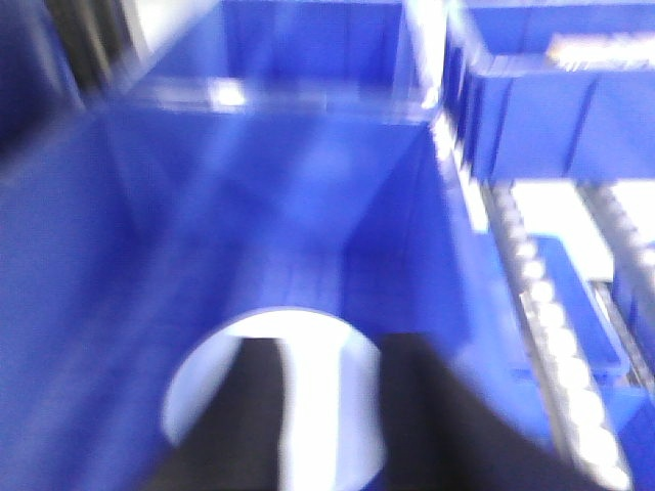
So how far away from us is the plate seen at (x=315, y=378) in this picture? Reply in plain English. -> The z-distance from the camera to the plate seen at (x=315, y=378) is 42.8 centimetres.
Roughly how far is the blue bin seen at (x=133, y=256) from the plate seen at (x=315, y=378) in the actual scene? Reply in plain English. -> The distance separating the blue bin seen at (x=133, y=256) and the plate seen at (x=315, y=378) is roughly 26.4 centimetres.
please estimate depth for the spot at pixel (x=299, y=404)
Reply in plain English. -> The scene depth at the spot at pixel (x=299, y=404) is 40.4 centimetres.
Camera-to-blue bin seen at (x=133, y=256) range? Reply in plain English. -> The z-distance from the camera to the blue bin seen at (x=133, y=256) is 56.4 centimetres.
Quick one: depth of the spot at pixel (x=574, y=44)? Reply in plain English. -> The spot at pixel (x=574, y=44) is at a depth of 85.1 centimetres.
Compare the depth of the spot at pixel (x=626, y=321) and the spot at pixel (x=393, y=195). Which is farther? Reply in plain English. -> From the camera's viewpoint, the farther of the spot at pixel (x=626, y=321) and the spot at pixel (x=393, y=195) is the spot at pixel (x=626, y=321).
